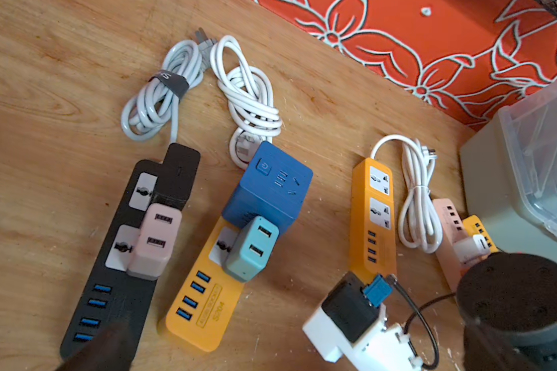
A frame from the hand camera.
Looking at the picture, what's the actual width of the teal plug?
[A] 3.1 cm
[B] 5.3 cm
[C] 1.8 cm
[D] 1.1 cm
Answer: A
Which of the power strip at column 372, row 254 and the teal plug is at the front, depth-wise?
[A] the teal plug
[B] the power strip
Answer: A
